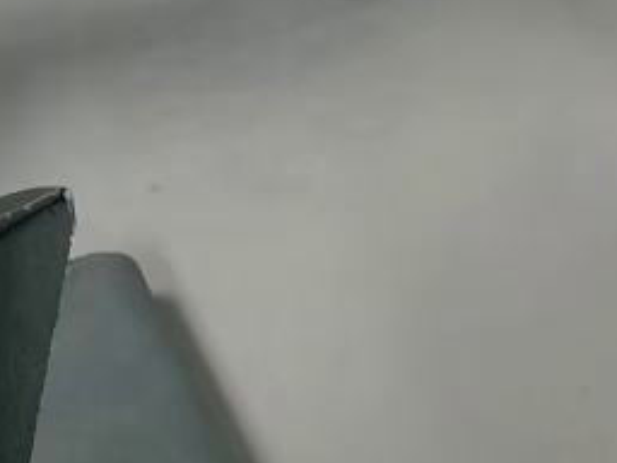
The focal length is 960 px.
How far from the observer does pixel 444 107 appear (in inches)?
15.81

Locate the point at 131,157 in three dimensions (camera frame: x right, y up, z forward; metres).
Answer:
(-0.069, 0.029, 0.366)

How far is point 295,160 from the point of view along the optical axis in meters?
0.372

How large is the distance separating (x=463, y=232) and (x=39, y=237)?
0.902 ft

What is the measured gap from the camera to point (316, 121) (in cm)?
38.7

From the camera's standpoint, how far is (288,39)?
421 millimetres

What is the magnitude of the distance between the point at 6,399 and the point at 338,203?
278 mm

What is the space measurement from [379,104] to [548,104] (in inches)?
2.93

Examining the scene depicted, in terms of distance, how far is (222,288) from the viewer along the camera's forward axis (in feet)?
1.068

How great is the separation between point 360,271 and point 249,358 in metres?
0.055

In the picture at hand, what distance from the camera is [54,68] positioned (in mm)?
397

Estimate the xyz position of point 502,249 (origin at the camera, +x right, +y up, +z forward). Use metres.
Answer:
(0.070, -0.006, 0.351)

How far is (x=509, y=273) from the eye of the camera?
345 millimetres

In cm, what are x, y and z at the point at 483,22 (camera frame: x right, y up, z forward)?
(8.2, 9.9, 44.4)

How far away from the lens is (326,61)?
1.360 ft

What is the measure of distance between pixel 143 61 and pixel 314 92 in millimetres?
76

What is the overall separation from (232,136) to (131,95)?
4.9 cm

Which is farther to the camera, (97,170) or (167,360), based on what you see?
(97,170)

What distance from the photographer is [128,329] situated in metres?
0.298

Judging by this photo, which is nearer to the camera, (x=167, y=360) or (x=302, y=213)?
(x=167, y=360)
